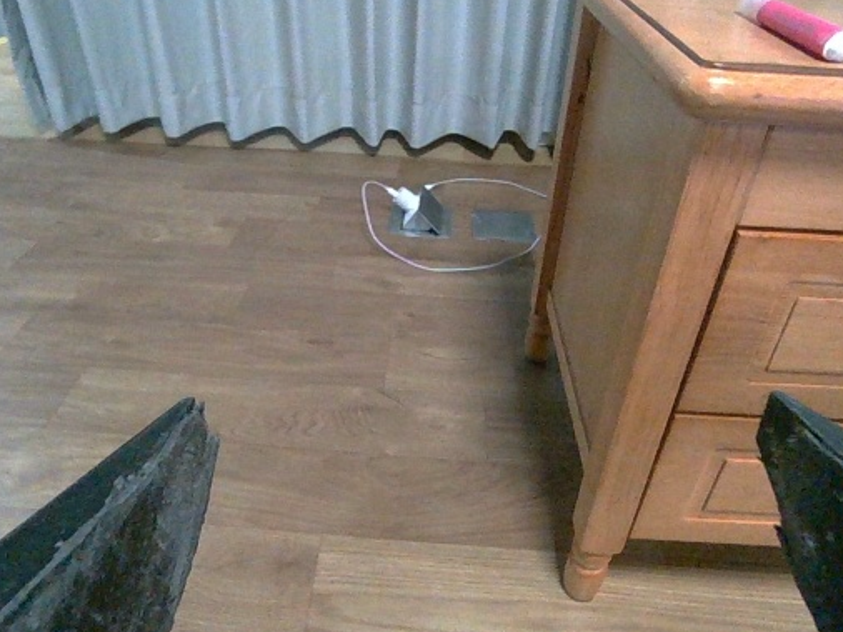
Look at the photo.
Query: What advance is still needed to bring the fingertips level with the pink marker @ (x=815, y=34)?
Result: 30.9 centimeters along the approach axis.
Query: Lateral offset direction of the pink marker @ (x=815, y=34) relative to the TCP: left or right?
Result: Right for the pink marker @ (x=815, y=34).
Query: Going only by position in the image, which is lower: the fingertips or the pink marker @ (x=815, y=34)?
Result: In the image, the fingertips appear lower than the pink marker @ (x=815, y=34).
